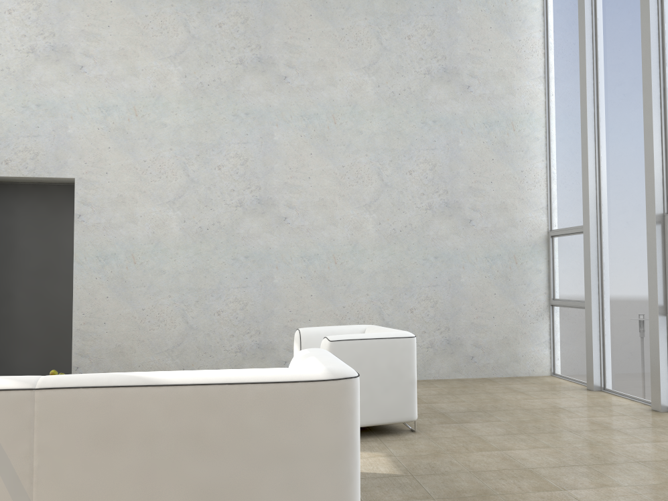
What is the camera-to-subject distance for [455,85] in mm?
6611

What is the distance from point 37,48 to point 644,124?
18.7ft

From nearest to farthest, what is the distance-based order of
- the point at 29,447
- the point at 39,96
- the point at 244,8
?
the point at 29,447
the point at 39,96
the point at 244,8

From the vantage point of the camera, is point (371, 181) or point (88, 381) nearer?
point (88, 381)

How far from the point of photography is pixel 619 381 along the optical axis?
5.53 metres

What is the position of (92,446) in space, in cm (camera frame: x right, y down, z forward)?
(-94, 76, 231)

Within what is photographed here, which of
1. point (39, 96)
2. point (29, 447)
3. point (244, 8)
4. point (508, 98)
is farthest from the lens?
point (508, 98)

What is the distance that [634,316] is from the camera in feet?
17.5

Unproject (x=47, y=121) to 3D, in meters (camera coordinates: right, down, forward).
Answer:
(-2.84, -1.28, 5.87)

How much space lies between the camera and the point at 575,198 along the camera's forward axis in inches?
246

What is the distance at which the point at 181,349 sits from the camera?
236 inches

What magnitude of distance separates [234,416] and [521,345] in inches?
193

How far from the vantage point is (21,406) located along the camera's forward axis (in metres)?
2.27

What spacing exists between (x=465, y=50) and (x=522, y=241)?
2226 millimetres

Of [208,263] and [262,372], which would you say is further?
[208,263]

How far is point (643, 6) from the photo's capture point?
5.06 metres

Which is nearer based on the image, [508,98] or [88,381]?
[88,381]

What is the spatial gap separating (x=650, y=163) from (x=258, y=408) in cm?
412

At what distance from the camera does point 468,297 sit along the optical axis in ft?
21.4

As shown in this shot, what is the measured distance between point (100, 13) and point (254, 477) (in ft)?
17.4

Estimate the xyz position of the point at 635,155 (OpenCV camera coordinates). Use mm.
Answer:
(2693, -847, 5321)

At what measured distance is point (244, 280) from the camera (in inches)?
241

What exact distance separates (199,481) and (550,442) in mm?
2565
